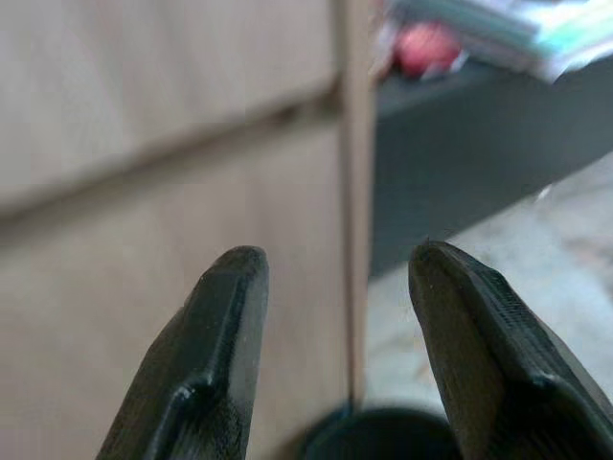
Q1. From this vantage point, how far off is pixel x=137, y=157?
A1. 177 millimetres.

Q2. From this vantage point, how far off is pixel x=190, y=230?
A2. 218 millimetres.

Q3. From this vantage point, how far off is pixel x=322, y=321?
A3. 365 millimetres.

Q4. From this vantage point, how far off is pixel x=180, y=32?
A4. 152 millimetres.

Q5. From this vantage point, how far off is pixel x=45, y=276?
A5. 189 millimetres.

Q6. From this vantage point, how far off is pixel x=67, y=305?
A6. 206 millimetres.

